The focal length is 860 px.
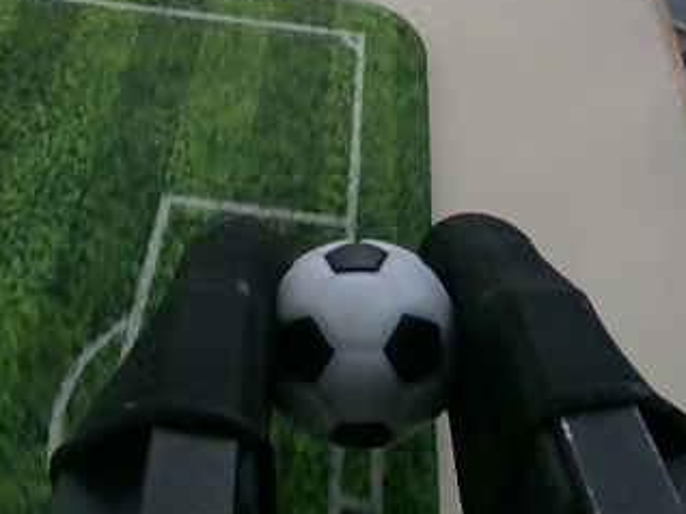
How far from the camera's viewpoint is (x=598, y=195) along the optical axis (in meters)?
0.145

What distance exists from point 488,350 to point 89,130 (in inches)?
3.36

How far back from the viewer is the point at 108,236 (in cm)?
12.4

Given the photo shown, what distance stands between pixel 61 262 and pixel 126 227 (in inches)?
0.43

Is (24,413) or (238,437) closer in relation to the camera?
(238,437)

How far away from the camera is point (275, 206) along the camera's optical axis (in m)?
0.131

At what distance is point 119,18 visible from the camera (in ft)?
0.505

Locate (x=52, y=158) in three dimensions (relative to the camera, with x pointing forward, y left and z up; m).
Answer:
(0.131, 0.046, 0.015)

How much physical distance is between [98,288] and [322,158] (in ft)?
0.139

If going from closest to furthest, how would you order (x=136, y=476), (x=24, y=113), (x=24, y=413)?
(x=136, y=476), (x=24, y=413), (x=24, y=113)

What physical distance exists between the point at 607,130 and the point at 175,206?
0.079 metres

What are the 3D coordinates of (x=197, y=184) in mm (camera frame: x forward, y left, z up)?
(132, 23, 11)

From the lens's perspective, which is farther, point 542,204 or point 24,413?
point 542,204

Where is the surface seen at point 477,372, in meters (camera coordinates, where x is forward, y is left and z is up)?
(0.079, -0.012, -0.010)

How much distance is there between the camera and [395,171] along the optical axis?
0.140 m

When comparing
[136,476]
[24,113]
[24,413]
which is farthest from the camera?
[24,113]

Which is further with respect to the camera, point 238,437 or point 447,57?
point 447,57

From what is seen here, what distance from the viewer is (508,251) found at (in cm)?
8.7

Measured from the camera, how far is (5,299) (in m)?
0.115

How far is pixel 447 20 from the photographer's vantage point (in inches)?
6.66

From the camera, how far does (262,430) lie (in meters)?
0.064

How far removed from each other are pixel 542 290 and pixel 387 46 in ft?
0.301
